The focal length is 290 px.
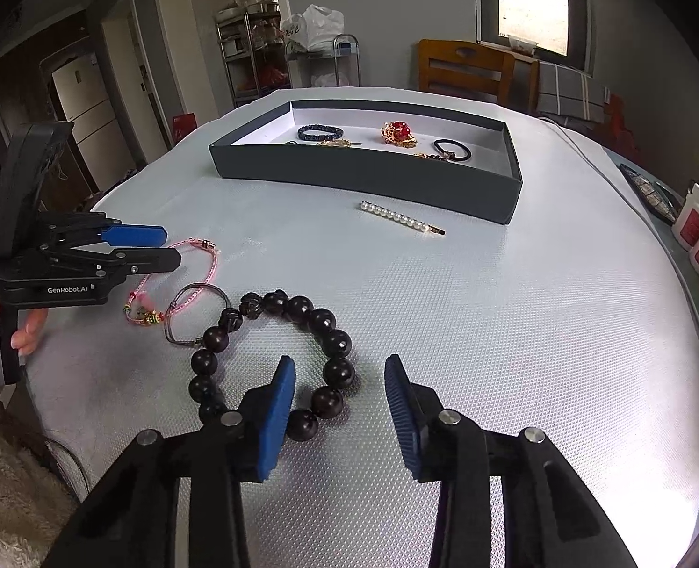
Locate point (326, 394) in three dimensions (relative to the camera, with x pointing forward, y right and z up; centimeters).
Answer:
(11.3, -0.9, -4.6)

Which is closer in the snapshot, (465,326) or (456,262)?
(465,326)

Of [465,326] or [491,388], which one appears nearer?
[491,388]

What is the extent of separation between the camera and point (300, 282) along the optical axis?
0.172m

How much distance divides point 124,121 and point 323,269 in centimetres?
348.1

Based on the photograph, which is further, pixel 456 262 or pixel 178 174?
pixel 178 174

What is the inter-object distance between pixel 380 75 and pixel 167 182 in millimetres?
1212

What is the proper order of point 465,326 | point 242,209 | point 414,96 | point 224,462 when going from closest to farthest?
point 224,462, point 465,326, point 242,209, point 414,96

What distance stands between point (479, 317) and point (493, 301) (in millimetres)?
16

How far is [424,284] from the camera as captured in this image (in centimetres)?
16.5

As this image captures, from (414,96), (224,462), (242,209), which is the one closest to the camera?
(224,462)

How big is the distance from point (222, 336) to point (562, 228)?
0.269 meters

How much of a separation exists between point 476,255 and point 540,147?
0.993ft

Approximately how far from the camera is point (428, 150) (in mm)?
284

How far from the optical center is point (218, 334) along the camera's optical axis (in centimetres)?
13.7

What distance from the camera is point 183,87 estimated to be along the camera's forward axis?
1.583 m

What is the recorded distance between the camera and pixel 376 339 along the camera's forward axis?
0.144 meters

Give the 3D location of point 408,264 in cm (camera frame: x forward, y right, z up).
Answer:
(17.6, 3.7, 1.2)

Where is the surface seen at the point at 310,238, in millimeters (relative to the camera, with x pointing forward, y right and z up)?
(199, -27, 32)

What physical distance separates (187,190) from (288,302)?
22.8 cm

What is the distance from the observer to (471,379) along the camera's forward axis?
0.409 feet

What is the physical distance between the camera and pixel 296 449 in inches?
4.26

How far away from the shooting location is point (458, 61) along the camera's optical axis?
865 millimetres
